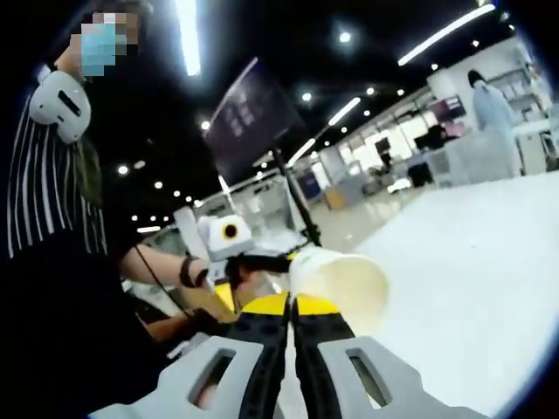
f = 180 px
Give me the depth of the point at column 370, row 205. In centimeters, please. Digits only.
454.3

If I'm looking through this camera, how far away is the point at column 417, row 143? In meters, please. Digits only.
3.772

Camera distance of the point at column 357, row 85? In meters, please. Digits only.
3.194

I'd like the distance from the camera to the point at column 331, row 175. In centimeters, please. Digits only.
536.5

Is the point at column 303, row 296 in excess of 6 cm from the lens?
Yes

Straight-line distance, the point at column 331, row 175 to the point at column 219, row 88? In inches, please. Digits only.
158.1

